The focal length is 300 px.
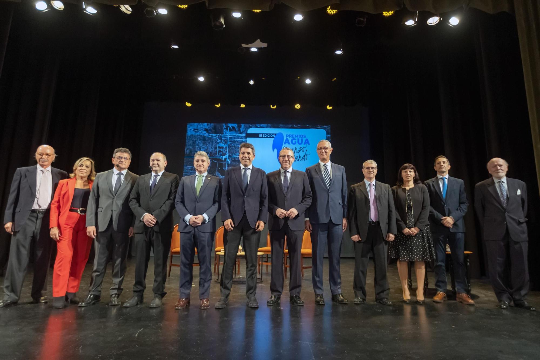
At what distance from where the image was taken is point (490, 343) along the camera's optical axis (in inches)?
87.4

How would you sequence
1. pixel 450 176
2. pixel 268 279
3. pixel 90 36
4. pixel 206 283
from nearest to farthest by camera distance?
pixel 206 283 → pixel 450 176 → pixel 268 279 → pixel 90 36

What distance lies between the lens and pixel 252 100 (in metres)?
7.95

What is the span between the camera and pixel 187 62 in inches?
259

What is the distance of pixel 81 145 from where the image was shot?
610 cm

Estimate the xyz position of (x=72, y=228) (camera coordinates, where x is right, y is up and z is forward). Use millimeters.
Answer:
(-2170, -537, 3260)

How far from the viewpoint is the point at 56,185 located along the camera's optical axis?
346cm

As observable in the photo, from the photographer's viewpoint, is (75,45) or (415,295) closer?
(415,295)

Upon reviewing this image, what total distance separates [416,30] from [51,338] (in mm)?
6648

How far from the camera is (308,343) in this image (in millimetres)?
2184

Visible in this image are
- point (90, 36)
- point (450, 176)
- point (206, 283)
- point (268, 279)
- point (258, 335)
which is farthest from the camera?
point (90, 36)

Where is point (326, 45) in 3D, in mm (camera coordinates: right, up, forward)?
(1082, 2583, 5699)

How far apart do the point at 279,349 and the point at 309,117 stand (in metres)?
6.84

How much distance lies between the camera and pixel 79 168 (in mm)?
3383

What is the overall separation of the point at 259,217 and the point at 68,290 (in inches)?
87.2

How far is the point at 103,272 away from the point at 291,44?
502cm

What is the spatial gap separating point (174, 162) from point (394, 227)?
6.21 meters

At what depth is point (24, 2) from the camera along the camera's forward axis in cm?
476

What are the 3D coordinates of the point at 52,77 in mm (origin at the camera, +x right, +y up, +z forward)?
(-3857, 1817, 5254)

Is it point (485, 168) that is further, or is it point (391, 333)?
point (485, 168)

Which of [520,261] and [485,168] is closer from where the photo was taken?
[520,261]

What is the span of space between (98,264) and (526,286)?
4601 mm

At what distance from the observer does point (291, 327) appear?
2514 millimetres
